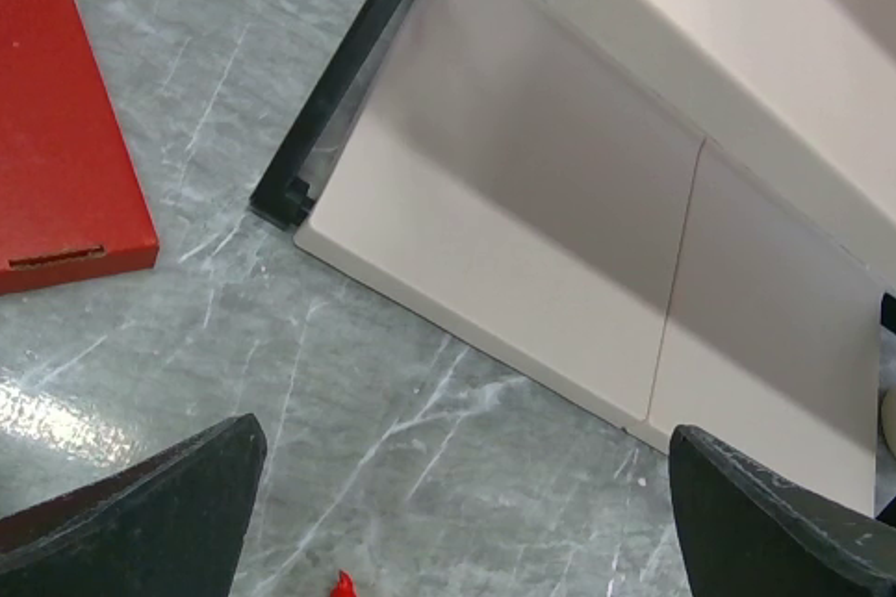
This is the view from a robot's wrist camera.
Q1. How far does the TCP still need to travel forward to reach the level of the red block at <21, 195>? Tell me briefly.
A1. To be level with the red block at <21, 195>, the gripper must still advance 0.15 meters.

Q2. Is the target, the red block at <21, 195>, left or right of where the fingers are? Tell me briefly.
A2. To line up with the red block at <21, 195>, the gripper must shift left.

